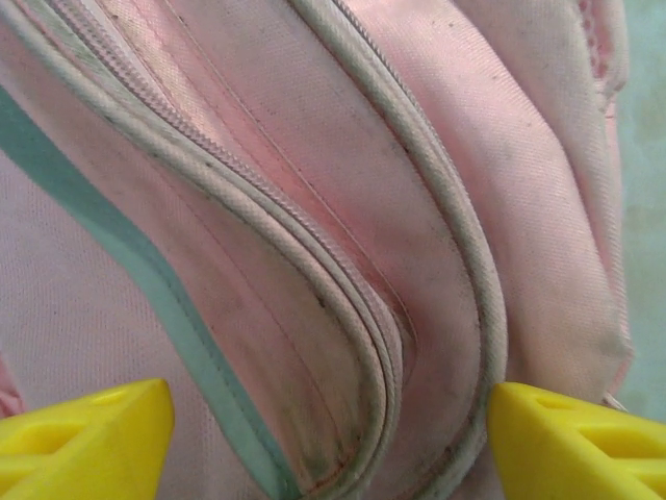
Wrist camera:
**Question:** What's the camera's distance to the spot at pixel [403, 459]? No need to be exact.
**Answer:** ~113 mm.

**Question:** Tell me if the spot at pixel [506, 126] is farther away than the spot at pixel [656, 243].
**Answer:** No.

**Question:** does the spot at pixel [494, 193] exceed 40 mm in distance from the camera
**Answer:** Yes.

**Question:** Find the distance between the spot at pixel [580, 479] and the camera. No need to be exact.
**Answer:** ~62 mm.

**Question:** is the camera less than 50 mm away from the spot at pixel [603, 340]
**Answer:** No.

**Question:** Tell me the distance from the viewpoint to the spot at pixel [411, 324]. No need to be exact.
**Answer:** ~107 mm.

